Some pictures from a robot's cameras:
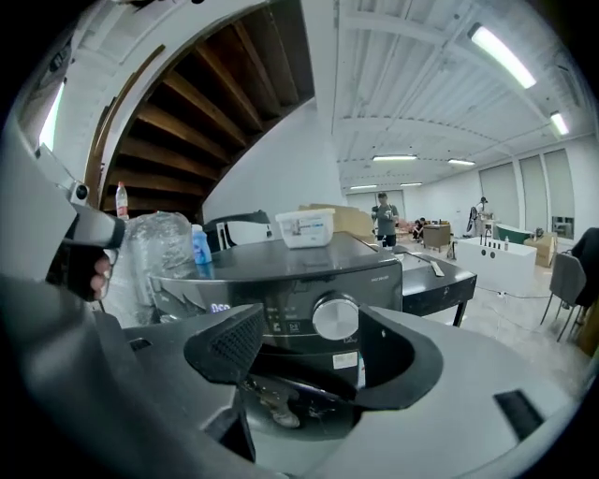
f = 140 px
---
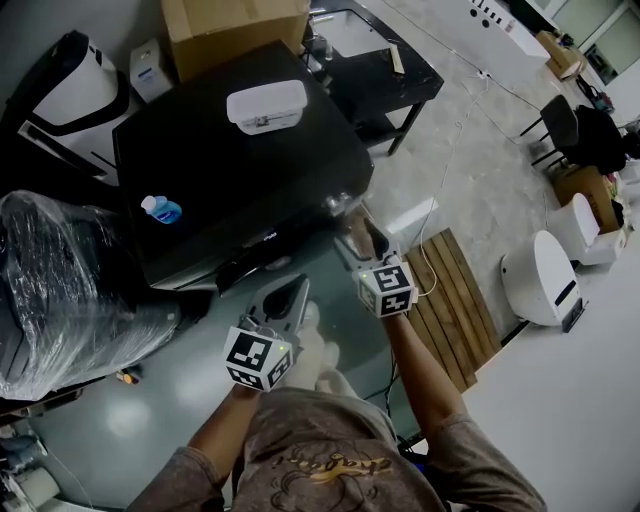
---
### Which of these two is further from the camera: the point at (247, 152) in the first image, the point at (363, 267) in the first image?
point at (247, 152) in the first image

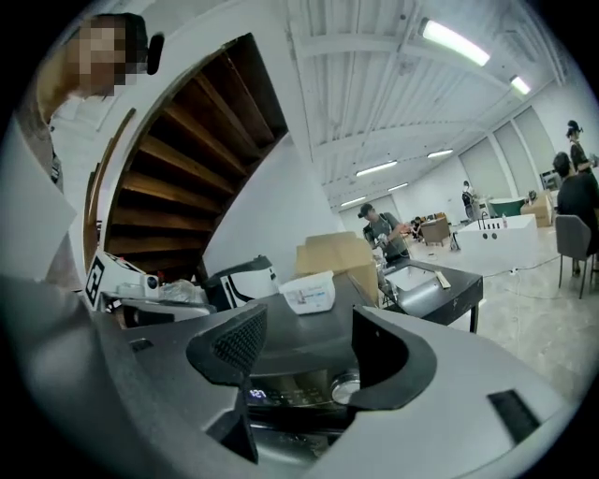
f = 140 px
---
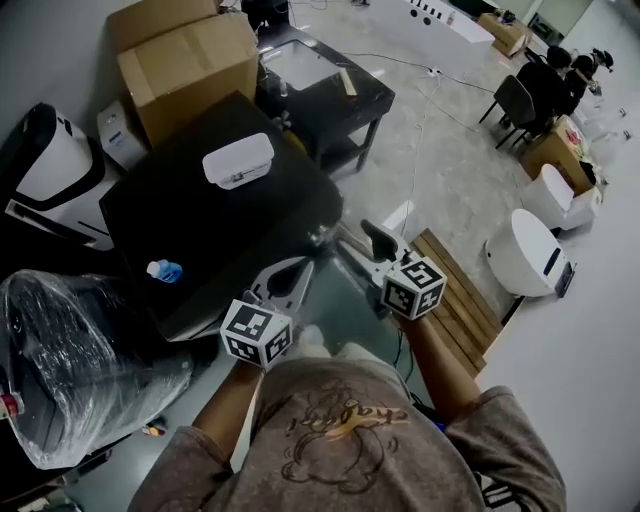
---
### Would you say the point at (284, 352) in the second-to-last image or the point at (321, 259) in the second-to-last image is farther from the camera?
point at (321, 259) in the second-to-last image

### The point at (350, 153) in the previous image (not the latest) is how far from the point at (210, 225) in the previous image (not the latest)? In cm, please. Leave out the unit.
301.2

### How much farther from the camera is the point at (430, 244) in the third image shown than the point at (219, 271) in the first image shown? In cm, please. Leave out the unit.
320.7

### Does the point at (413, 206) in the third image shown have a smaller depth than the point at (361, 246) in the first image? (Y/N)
N.

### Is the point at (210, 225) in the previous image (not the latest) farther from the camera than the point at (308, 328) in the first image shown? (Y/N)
Y.

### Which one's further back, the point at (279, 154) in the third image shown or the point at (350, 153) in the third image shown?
point at (350, 153) in the third image shown

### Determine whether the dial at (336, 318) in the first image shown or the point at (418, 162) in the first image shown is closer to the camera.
dial at (336, 318) in the first image shown

